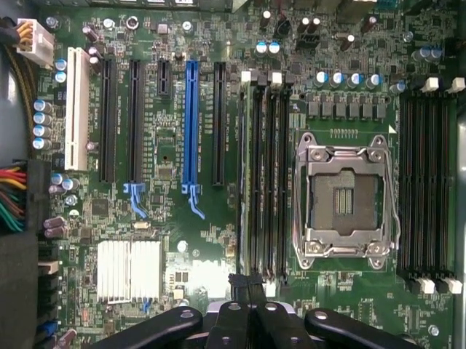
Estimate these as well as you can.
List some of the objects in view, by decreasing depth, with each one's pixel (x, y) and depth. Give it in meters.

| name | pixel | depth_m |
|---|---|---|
| silver cylindrical capacitor | [421, 54] | 0.217 |
| black PCIe slot | [219, 130] | 0.217 |
| silver cylindrical capacitor | [373, 81] | 0.215 |
| silver cylindrical capacitor | [354, 80] | 0.215 |
| silver cylindrical capacitor | [320, 78] | 0.214 |
| silver cylindrical capacitor | [336, 78] | 0.214 |
| silver cylindrical capacitor | [261, 49] | 0.212 |
| silver cylindrical capacitor | [58, 221] | 0.210 |
| black RAM slot | [164, 76] | 0.209 |
| black PCIe slot | [107, 143] | 0.208 |
| black PCIe slot | [137, 71] | 0.207 |
| blue PCIe slot | [189, 185] | 0.207 |
| silver cylindrical capacitor | [69, 184] | 0.206 |
| silver cylindrical capacitor | [41, 105] | 0.205 |
| silver cylindrical capacitor | [41, 118] | 0.205 |
| silver cylindrical capacitor | [40, 131] | 0.205 |
| silver cylindrical capacitor | [39, 143] | 0.205 |
| silver cylindrical capacitor | [88, 32] | 0.204 |
| white PCI slot | [78, 67] | 0.201 |

